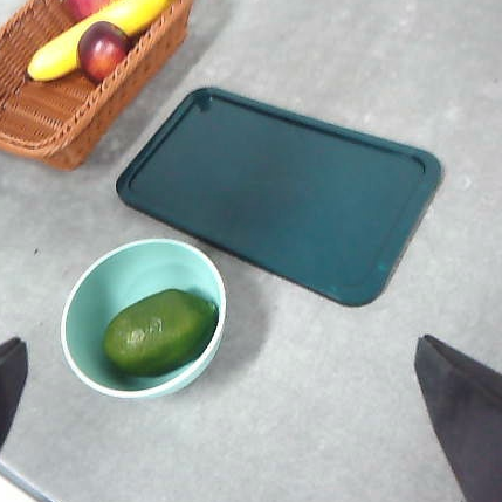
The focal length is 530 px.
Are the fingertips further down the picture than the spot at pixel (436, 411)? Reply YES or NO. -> NO
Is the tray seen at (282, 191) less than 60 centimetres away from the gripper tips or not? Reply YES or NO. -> YES
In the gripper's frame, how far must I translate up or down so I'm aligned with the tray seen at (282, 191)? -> 6.9 centimetres down
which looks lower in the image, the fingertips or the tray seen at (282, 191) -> the fingertips
